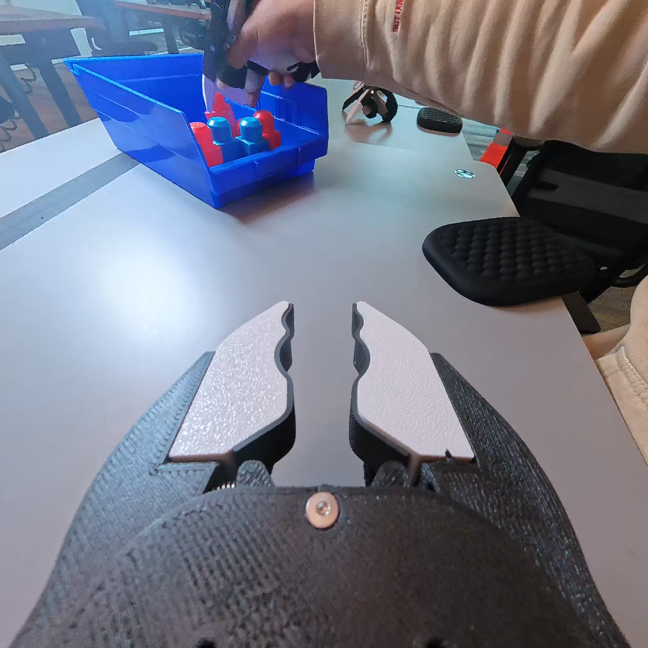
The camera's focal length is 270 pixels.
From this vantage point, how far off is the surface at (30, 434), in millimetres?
166 millimetres.
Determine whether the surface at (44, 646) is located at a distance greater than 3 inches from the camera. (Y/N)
N.
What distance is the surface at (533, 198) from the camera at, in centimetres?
87.5 centimetres.
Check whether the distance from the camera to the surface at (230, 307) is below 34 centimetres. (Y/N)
Y.
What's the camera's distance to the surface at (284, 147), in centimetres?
35.8 centimetres.
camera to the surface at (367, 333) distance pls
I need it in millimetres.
104 millimetres.
